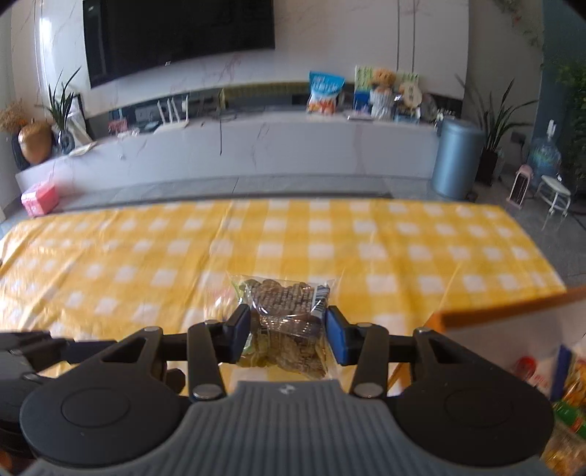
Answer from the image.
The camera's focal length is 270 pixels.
range to pixel (373, 186) (feet) = 4.4
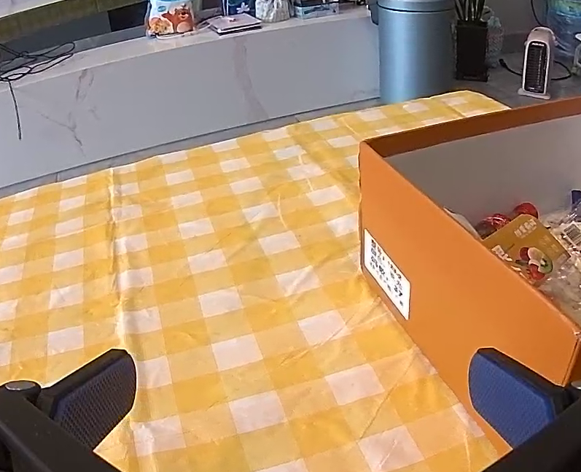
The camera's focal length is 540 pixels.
range to pixel (305, 176) (feet) = 1.8
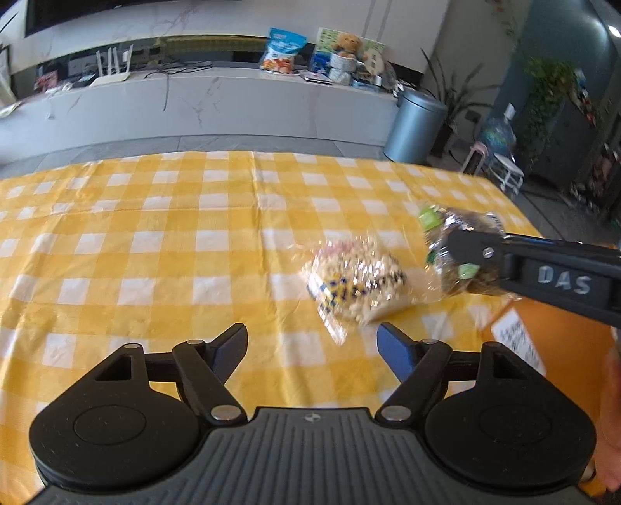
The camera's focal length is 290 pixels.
range to pixel (410, 132) (feet) = 4.3
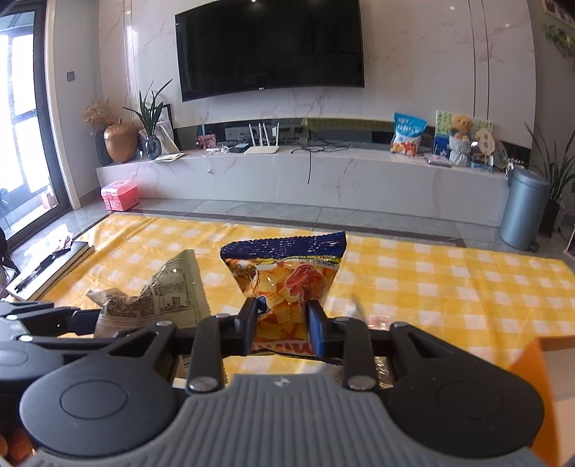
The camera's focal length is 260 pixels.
range to pixel (495, 202) (feet) = 3.8
